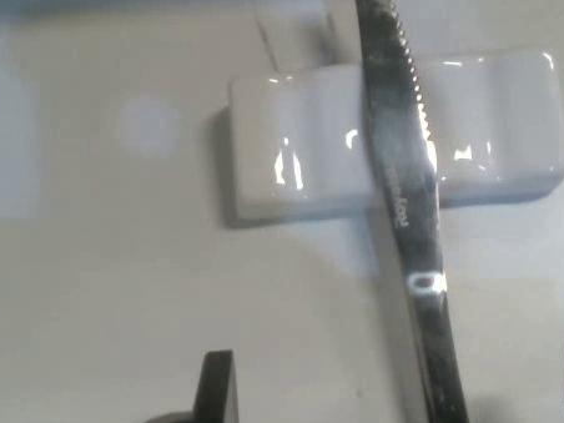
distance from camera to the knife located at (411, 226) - 0.230 metres
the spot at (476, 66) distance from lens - 0.242 metres
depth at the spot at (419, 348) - 0.224 metres
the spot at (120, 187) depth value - 0.252 metres
